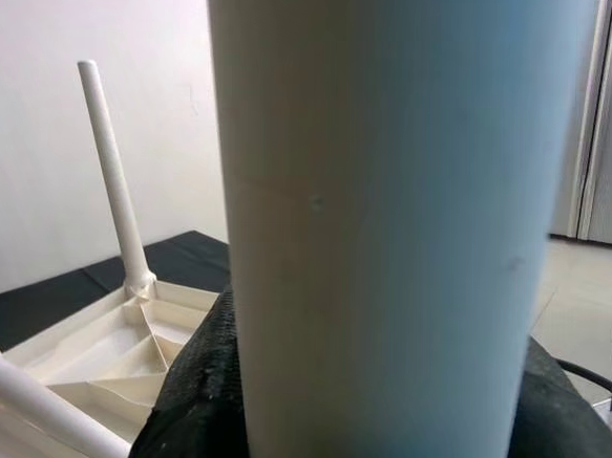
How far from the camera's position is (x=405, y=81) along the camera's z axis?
47mm

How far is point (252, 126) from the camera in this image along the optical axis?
5.5 centimetres

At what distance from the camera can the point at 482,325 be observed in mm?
58

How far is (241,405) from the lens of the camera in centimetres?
6.6

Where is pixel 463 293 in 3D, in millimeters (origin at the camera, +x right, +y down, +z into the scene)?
(21, 9, 56)

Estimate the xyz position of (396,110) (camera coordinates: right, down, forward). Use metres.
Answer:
(0.010, -0.013, 0.048)

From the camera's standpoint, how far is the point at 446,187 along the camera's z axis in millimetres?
51

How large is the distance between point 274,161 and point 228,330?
0.112ft

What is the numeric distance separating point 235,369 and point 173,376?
0.034ft

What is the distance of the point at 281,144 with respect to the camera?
5.3cm

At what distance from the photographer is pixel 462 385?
0.061 metres

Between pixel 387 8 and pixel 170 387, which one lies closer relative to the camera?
pixel 387 8

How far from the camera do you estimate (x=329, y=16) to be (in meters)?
0.047

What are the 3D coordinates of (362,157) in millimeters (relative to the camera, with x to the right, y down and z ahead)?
(7, -8, 50)

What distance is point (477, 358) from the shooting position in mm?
60

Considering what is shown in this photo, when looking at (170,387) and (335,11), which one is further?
(170,387)

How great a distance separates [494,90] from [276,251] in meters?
0.033
